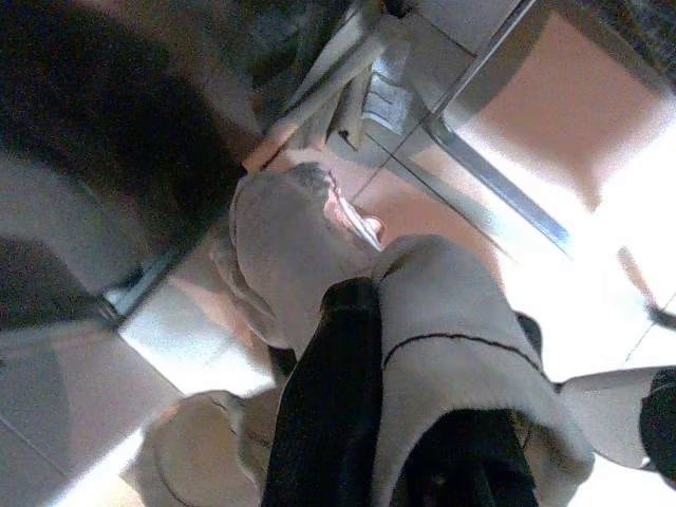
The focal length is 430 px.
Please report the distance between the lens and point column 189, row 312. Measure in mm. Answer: Approximately 664 mm.
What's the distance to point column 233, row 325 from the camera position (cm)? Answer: The camera is 66.8 cm from point column 233, row 325.
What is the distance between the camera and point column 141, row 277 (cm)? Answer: I'd estimate 64.8 cm.
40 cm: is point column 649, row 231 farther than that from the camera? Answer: yes
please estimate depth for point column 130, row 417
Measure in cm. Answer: That's 48.2 cm.
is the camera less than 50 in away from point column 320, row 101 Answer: yes
